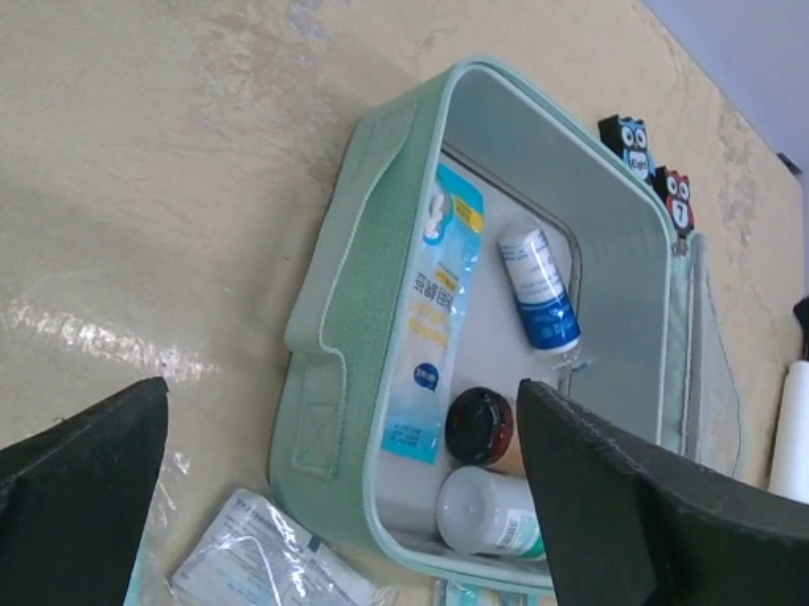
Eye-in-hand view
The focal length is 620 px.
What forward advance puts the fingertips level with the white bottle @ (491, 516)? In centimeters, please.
4.7
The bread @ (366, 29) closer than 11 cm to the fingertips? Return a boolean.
Not visible.
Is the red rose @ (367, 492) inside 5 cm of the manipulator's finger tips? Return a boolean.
Not in view.
